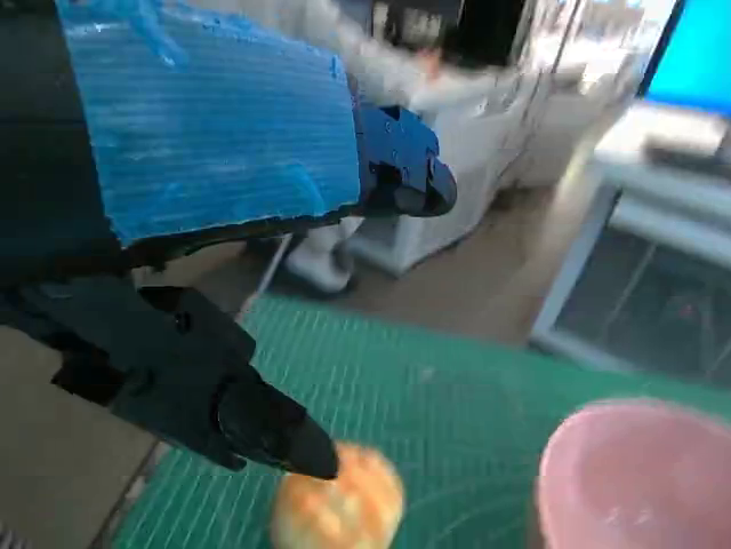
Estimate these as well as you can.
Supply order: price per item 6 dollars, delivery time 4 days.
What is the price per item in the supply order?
6 dollars
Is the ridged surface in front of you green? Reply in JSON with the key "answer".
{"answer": "yes"}
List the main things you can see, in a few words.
gripper, round bread-like item, pink container, green ridged surface, desk, screen
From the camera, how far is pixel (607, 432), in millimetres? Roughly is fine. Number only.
269
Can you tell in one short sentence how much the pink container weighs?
I can't tell its weight from a photo.
